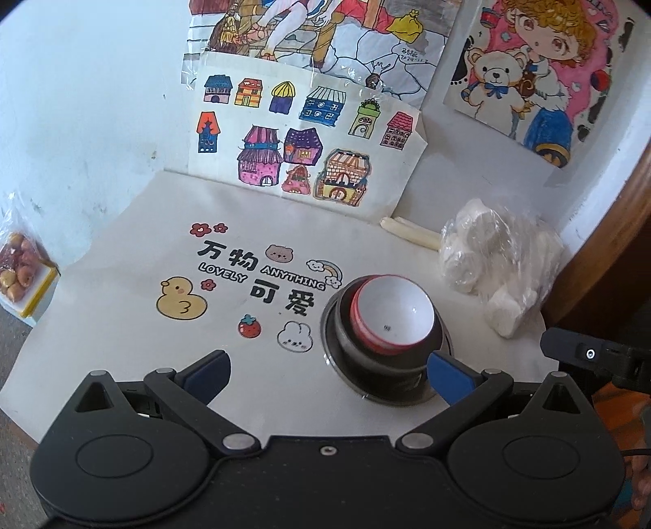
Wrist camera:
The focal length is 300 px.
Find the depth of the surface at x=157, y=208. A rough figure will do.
432 millimetres
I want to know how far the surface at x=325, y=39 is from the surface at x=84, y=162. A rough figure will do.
580 millimetres
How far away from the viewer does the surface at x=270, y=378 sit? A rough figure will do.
299 millimetres
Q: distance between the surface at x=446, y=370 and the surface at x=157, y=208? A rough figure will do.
471 millimetres
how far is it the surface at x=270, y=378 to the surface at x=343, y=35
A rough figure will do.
437 millimetres
